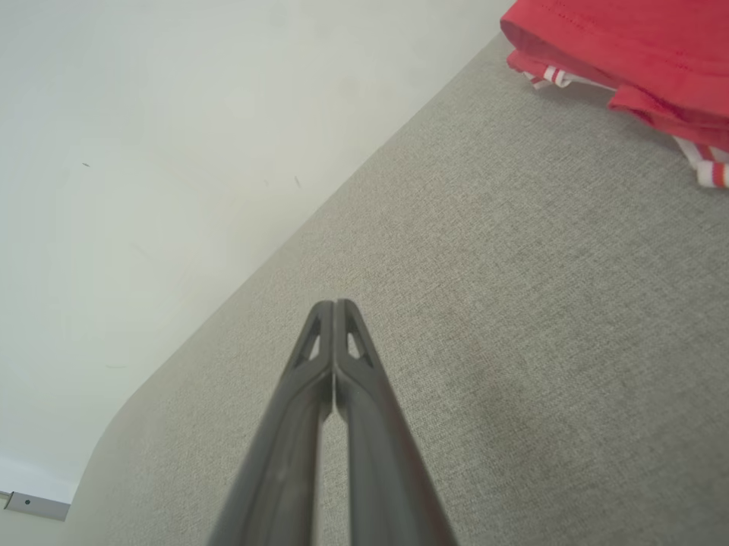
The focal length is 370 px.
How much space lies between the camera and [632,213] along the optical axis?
0.18 meters

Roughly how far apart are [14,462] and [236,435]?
95.0 centimetres

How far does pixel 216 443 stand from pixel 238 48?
0.46 metres

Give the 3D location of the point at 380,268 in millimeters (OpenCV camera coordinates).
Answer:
(12, -3, 295)

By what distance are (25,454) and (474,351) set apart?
3.638 feet

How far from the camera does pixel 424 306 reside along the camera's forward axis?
0.23m

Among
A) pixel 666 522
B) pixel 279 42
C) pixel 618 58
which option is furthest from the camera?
pixel 279 42

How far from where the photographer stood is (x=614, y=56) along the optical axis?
187 mm

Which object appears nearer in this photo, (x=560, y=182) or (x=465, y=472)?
(x=465, y=472)

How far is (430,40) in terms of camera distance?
496 mm

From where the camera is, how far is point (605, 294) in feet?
0.53

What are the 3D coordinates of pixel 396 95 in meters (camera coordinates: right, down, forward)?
(0.042, -0.240, 0.524)

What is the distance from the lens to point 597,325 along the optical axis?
15.7 cm

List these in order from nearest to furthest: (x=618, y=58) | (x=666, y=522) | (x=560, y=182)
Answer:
(x=666, y=522)
(x=618, y=58)
(x=560, y=182)

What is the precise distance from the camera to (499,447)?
0.15m

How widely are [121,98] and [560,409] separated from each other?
58.0 cm

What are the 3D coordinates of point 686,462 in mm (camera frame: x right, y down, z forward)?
(103, 61, 115)

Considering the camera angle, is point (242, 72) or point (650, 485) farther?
point (242, 72)

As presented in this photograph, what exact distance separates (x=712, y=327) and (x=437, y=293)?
12.9cm

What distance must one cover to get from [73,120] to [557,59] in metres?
0.56

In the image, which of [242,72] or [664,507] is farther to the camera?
[242,72]

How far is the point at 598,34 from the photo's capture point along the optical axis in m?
0.20

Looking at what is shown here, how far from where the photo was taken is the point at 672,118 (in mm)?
159
